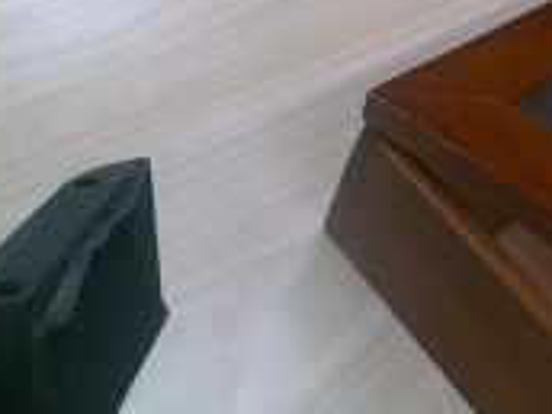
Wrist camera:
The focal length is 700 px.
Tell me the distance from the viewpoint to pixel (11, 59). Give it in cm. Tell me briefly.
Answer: Estimated at 23.4 cm.
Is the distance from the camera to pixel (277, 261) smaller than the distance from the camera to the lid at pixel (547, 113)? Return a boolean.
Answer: False
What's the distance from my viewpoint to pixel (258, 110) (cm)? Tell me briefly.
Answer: Estimated at 23.9 cm.
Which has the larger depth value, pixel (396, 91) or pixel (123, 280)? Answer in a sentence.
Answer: Pixel (396, 91) sits farther back.
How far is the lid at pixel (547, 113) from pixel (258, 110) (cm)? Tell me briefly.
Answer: Estimated: 9.8 cm.
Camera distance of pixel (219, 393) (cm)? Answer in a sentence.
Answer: It's about 18.7 cm away.
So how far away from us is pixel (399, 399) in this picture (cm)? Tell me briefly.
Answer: Approximately 19.3 cm.
